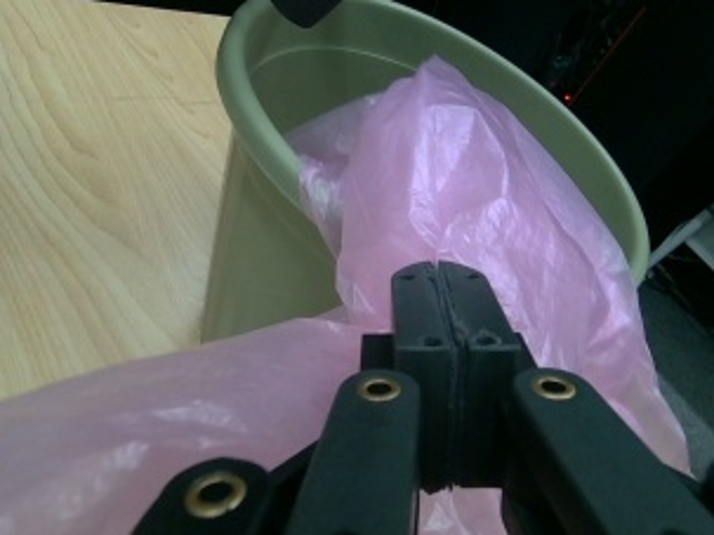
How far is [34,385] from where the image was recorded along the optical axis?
0.283m

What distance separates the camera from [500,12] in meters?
1.494

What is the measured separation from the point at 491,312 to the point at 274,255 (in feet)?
0.441

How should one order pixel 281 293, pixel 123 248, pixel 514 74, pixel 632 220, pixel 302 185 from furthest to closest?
pixel 123 248
pixel 514 74
pixel 632 220
pixel 281 293
pixel 302 185

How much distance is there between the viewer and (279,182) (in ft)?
0.552

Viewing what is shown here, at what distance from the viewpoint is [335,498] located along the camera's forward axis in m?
0.052

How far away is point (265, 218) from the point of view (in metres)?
0.203

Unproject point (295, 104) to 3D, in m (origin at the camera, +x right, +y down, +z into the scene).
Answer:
(-0.035, -0.094, 0.298)

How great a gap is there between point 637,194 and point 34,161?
5.390 feet

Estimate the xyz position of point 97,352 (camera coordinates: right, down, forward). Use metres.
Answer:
(-0.150, 0.049, 0.307)

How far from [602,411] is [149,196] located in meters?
0.389

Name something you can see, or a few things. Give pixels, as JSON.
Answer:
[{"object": "bag", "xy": [458, 168]}]

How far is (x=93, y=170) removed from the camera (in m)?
0.391

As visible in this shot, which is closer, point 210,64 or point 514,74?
point 514,74

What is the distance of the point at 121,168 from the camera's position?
0.403 m

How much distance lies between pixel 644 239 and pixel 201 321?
267 millimetres

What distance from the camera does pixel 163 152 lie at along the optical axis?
0.432m

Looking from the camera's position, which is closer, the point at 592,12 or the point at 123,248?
the point at 123,248
